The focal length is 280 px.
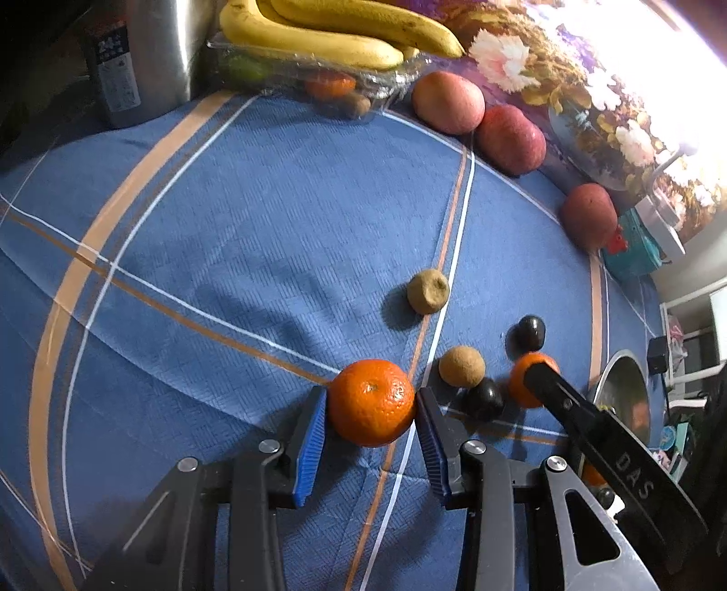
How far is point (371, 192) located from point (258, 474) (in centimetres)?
17.8

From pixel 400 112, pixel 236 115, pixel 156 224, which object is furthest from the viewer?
pixel 400 112

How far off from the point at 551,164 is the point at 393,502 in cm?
40.2

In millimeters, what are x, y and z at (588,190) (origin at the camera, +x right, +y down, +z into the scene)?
(249, -146, 215)

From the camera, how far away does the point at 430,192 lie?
19.6cm

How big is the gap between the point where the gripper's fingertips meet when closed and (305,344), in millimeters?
40

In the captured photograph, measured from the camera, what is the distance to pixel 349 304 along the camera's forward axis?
0.506ft

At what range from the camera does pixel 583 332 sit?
0.223 meters

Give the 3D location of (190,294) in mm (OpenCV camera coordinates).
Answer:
(-96, -14, 128)

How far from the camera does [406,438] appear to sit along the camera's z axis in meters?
0.146

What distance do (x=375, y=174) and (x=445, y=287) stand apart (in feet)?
0.329

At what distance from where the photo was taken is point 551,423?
0.183 meters

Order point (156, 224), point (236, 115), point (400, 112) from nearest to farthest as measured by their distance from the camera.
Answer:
point (156, 224), point (236, 115), point (400, 112)

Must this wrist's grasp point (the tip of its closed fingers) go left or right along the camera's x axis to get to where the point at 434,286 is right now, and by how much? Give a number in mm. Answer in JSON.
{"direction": "right", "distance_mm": 37}

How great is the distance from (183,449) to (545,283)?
0.965ft

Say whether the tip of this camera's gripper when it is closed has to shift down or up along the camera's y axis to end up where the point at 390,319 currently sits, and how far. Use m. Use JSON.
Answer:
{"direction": "up", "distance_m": 0.035}

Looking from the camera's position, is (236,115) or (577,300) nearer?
(236,115)

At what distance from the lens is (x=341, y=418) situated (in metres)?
0.109

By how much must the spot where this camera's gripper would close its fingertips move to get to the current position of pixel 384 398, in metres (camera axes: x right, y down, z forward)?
(0.007, -0.003, -0.021)

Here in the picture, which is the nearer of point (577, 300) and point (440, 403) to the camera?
point (440, 403)

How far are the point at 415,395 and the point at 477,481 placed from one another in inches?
2.31

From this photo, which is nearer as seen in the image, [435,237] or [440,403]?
[440,403]

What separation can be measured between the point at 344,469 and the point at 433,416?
2.67 inches

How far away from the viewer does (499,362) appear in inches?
7.00

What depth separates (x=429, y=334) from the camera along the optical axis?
16.6 centimetres

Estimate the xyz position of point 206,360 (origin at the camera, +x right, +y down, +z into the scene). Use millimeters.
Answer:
(-82, 21, 124)

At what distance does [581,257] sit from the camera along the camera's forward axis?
0.254 m
